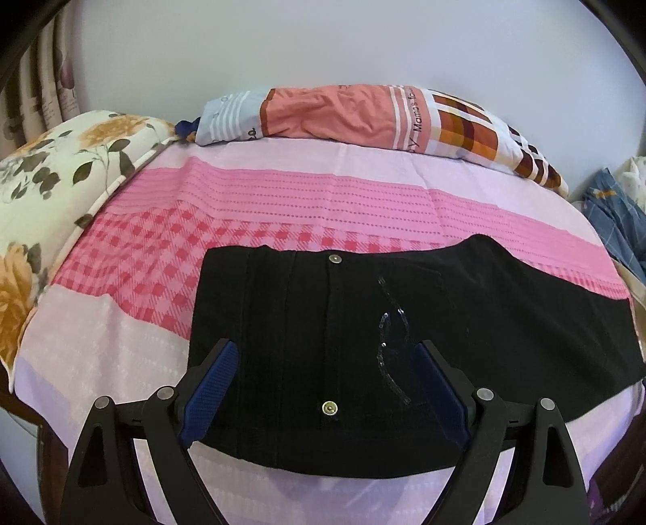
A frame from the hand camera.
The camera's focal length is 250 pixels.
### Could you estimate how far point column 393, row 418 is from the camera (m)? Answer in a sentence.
Along the camera's viewing axis, point column 393, row 418 is 0.143 m out.

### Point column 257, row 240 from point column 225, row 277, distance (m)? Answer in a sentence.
The distance of point column 257, row 240 from point column 225, row 277 is about 0.100 m.

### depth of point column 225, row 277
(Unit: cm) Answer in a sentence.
The distance between the lens and point column 225, row 277 is 17.2 cm.

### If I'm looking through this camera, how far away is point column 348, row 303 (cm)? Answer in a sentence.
In camera coordinates, point column 348, row 303 has a depth of 17.6 cm.

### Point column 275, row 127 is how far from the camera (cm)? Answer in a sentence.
Relative to the camera, point column 275, row 127 sits at a depth of 44.4 cm.

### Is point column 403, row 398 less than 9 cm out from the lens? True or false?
false

